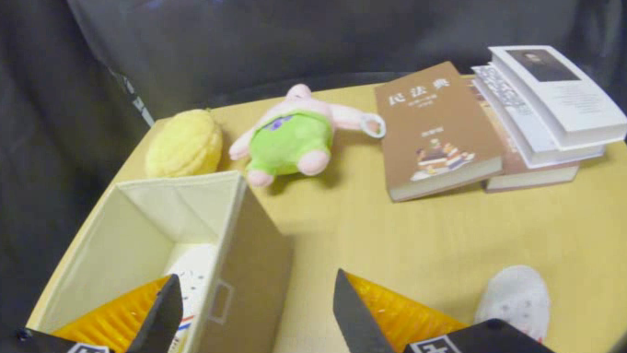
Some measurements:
Find the depth of pixel 337,332. 0.312 metres
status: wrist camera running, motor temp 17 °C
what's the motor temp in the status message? The motor temp is 17 °C.
From where this photo was taken, how far away is the table at 493,236? 0.343 metres
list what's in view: A table with books, a pink and green plush toy, a round yellow item, an open box with something white in it, a white shoe, and two orange and black gripper fingers.
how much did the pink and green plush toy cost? can't tell from the photo
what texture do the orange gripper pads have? ridged
